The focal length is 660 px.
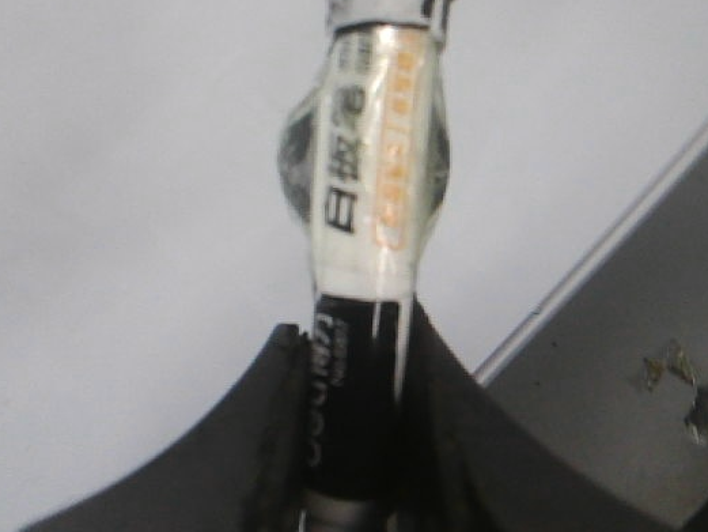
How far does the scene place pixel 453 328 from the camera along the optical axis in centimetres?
42.9

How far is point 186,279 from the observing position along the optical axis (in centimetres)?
32.9

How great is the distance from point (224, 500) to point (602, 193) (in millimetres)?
420

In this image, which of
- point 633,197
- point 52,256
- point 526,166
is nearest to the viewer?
point 52,256

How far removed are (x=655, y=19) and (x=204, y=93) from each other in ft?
0.923

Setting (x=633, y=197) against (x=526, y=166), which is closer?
(x=526, y=166)

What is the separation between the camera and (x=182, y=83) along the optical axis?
0.947 ft

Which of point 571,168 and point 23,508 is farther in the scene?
point 571,168

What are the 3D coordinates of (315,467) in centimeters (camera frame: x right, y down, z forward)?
(-0.6, 3.0, 10.3)

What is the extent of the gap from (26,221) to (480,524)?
0.264 m

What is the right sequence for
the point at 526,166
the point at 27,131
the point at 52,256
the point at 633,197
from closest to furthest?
the point at 27,131 < the point at 52,256 < the point at 526,166 < the point at 633,197

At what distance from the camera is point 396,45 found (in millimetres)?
93

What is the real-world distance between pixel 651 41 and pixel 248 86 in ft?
0.853

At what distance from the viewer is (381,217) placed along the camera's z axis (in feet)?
0.315

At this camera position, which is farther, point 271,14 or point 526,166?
point 526,166

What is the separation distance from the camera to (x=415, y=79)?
0.094 meters

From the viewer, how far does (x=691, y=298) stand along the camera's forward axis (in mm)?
1101

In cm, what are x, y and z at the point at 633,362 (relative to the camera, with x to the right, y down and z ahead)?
(45.1, 15.4, 109.2)

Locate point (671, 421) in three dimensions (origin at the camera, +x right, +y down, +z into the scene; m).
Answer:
(0.489, 0.237, 1.051)

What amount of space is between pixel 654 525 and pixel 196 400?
0.318 m

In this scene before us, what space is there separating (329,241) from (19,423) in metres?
0.278

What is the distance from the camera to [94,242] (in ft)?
0.982

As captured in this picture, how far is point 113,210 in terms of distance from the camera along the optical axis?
297 mm
